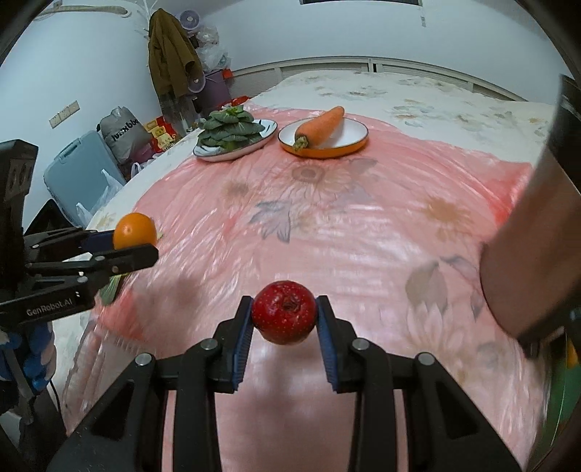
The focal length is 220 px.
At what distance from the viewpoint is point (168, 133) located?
4.918 feet

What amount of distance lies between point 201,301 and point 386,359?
18.7 cm

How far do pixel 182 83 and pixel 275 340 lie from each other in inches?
72.79

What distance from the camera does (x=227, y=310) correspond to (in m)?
0.20

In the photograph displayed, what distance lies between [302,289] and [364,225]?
0.16 meters

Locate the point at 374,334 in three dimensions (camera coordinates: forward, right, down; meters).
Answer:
(0.156, 0.071, 0.072)

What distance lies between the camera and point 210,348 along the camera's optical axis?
0.07 metres

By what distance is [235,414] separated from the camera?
5.10 inches

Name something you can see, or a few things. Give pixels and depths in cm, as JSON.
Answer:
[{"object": "red apple", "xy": [284, 312], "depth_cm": 9.7}, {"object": "orange", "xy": [134, 230], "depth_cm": 14.4}]

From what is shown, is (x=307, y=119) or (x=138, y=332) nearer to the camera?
(x=138, y=332)

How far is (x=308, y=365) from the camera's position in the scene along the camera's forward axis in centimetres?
15.0

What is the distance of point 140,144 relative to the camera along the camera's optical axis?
1.19m

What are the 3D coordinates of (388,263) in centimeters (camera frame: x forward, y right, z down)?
(19.8, 10.0, 1.9)

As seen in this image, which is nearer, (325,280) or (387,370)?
(387,370)

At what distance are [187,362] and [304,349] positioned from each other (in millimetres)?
113

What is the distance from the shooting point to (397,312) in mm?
164

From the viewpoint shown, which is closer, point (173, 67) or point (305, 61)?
point (173, 67)

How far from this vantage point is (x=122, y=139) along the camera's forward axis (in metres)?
1.04
